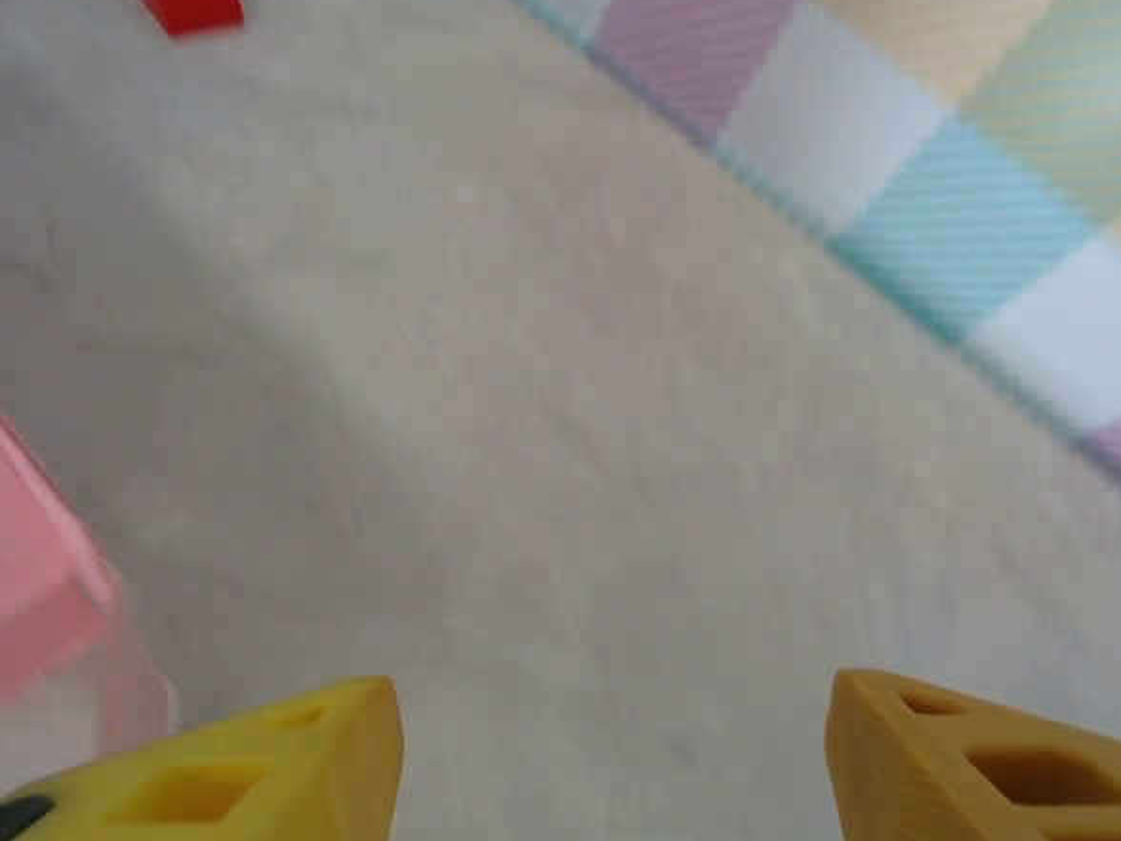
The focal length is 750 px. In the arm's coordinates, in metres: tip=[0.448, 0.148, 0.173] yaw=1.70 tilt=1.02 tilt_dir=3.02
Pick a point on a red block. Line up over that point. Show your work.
Red block: pixel (210, 10)
Where the gripper would land: (415, 797)
Offset right in the image: about -0.123 m
Offset up in the image: about 0.295 m
Image right, in the arm's axes = (cos(yaw), sin(yaw)) = (cos(1.70), sin(1.70)) = (-0.129, 0.992)
Image up, in the arm's axes = (-sin(yaw), cos(yaw)) = (-0.992, -0.129)
Move = offset right * image right + offset up * image up = -0.123 * (-0.129, 0.992) + 0.295 * (-0.992, -0.129) = (-0.277, -0.160) m
Target = tip + move = (0.448, 0.148) + (-0.277, -0.160) = (0.171, -0.012) m
Distance to move = sqrt((-0.277)^2 + (-0.160)^2) = 0.320 m
Lined up already (within 0.02 m)? 0.320 >= 0.02, so no
